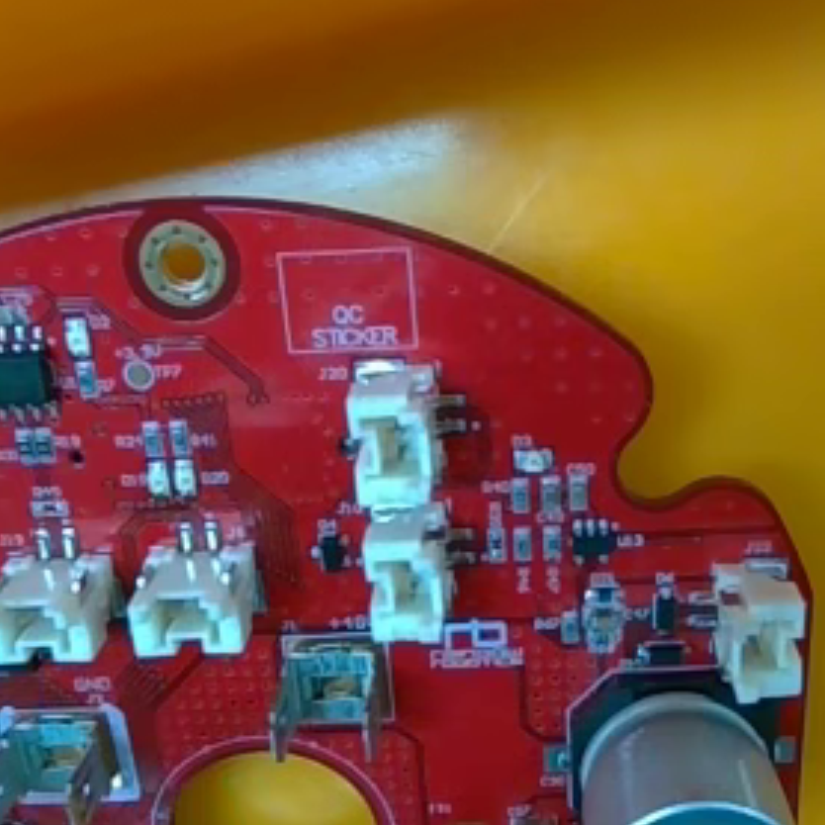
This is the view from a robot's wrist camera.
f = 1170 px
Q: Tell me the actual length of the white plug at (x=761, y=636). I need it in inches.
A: 0.4 in.
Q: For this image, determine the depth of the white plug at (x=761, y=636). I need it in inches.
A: 3.9 in.
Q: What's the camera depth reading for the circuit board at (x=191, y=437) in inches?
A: 3.7 in.
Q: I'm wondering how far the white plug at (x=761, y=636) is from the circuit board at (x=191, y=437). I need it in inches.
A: 1.9 in.
